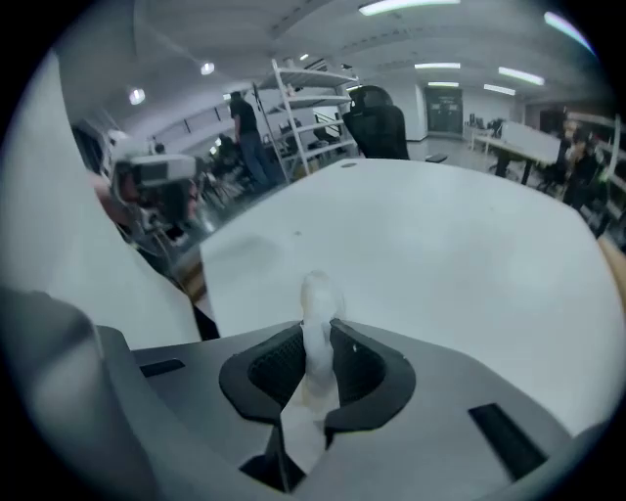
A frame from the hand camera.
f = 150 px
**Question:** From this vantage point, how far off is the point at x=290, y=168? Answer in a sentence.
**Answer:** The point at x=290, y=168 sits 216.9 cm from the camera.

**Question:** Which one is more in the foreground, the point at x=451, y=301 or the point at x=289, y=210? Answer in a sentence.
**Answer:** Of the point at x=451, y=301 and the point at x=289, y=210, the camera is closer to the point at x=451, y=301.

**Question:** For the log: distance between the point at x=290, y=168 and the point at x=254, y=264? Answer in a sentence.
**Answer:** The point at x=290, y=168 and the point at x=254, y=264 are 239.8 cm apart.

**Question:** the point at x=241, y=235 further than 50 cm from cam
Reply YES or NO.
**Answer:** NO

**Question:** Checking: how far is the point at x=399, y=237 from my camera right now? Answer in a sentence.
**Answer:** The picture puts the point at x=399, y=237 at a depth of 17.4 cm.

**Question:** Any idea how far the point at x=399, y=237 is from the point at x=451, y=301? Answer in a sentence.
**Answer:** The distance of the point at x=399, y=237 from the point at x=451, y=301 is about 9.7 cm.

